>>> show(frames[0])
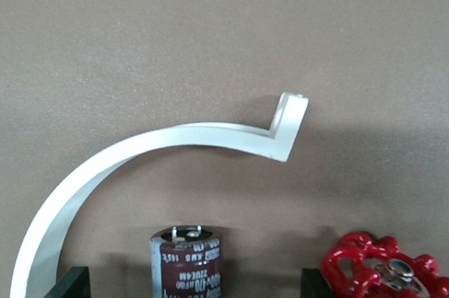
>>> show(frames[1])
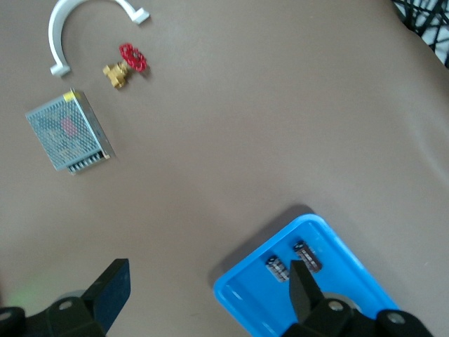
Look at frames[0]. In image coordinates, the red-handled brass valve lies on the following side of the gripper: right.
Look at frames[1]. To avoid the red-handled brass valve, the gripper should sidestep right.
